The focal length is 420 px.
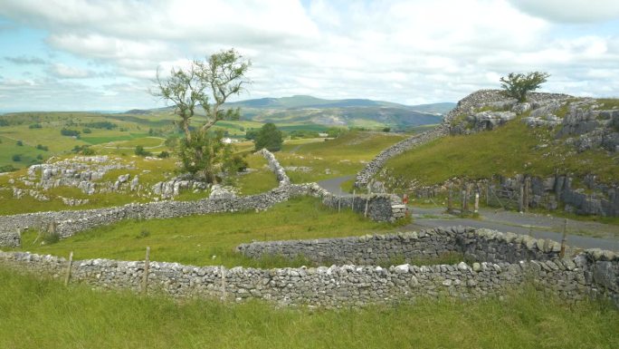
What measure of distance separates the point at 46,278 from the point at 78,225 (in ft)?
61.8

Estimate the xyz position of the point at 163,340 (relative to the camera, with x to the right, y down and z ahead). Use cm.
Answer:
(-437, 495, 1256)

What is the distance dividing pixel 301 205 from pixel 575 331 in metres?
27.0

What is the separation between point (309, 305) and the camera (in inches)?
577

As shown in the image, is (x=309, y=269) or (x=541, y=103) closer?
(x=309, y=269)

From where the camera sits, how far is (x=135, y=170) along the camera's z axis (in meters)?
59.1

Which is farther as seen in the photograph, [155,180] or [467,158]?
[155,180]

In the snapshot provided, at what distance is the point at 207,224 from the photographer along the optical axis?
33969 mm

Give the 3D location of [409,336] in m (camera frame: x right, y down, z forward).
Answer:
(2.60, 4.22, 10.95)

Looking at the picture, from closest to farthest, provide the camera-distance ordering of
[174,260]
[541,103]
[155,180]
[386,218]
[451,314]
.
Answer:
[451,314], [174,260], [386,218], [541,103], [155,180]

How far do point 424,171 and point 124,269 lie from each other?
31545mm

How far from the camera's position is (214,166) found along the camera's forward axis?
172ft

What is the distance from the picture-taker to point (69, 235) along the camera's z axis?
34.8 metres

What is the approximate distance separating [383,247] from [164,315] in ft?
31.6

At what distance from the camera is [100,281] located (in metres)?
18.0

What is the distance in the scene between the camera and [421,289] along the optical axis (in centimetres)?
1367

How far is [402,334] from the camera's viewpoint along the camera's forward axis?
11102 mm

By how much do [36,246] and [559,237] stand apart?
35.8m

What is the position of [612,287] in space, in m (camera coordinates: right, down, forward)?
(8.43, 3.15, 11.71)

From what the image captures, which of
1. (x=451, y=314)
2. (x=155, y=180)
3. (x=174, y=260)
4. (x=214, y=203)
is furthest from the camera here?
(x=155, y=180)

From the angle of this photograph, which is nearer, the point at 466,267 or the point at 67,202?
the point at 466,267

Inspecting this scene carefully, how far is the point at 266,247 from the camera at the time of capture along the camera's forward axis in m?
20.2

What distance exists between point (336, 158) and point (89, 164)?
4127cm
